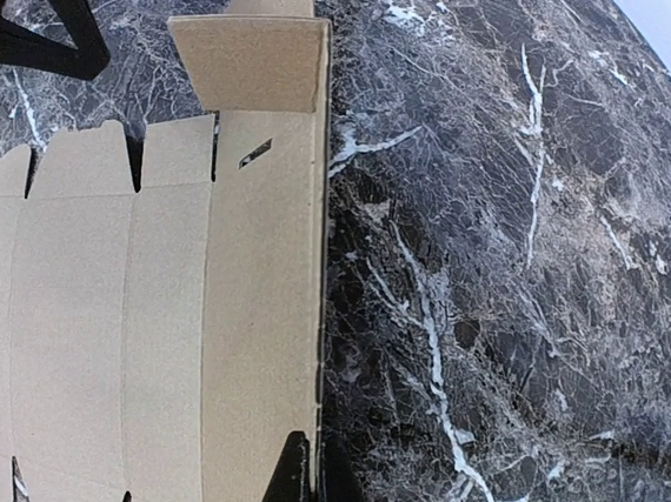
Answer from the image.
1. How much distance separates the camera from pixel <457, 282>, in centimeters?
22.0 cm
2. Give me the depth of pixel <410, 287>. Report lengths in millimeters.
218 mm
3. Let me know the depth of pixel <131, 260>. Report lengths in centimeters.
20.5 cm
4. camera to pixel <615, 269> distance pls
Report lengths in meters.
0.230 m
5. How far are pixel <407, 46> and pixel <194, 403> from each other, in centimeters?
25.8 cm
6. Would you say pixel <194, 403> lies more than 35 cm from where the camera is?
Nope
